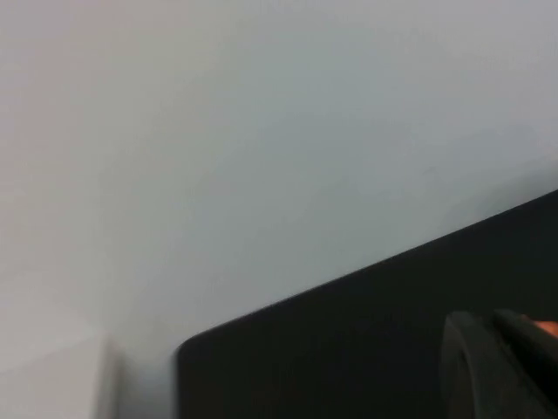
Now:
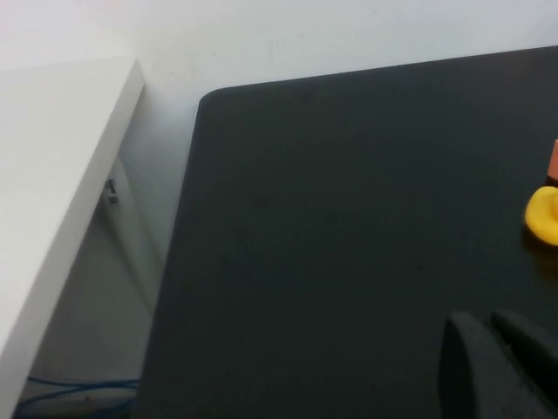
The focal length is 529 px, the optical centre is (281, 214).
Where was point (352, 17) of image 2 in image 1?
[309, 245]
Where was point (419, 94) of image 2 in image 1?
[388, 301]
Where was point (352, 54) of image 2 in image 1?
[318, 274]
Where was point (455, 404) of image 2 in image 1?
on the gripper
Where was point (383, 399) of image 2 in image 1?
out of view
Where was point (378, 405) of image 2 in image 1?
out of view
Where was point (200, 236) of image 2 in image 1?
out of view
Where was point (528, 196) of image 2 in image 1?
hidden
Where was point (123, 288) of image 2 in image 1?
out of view
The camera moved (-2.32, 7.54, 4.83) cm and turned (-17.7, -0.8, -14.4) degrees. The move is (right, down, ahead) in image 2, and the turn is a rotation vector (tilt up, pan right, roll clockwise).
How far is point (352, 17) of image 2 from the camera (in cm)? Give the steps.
In image 1: (309, 245)
Lens distortion: small
Corrected for the turn = (309, 245) rotated by (17.7, 0.8, 14.4) degrees = (329, 88)
Shift in y = 88 - 17 = 71 px
Pixels from centre = 88 - 214 = -126 px
Depth = (focal length * move down - pixels from centre * move ahead) / shift = (529 * 7.54 - (-126) * 4.83) / 71 = (3988.66 - (-608.58)) / 71 = 4597.24 / 71 = 64.7 cm
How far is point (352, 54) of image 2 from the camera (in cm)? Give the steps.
In image 1: (318, 274)
Lens distortion: small
Corrected for the turn = (318, 274) rotated by (17.7, 0.8, 14.4) degrees = (330, 119)
Shift in y = 119 - 54 = 65 px
Pixels from centre = 119 - 214 = -95 px
Depth = (focal length * move down - pixels from centre * move ahead) / shift = (529 * 7.54 - (-95) * 4.83) / 65 = (3988.66 - (-458.85)) / 65 = 4447.51 / 65 = 68.4 cm
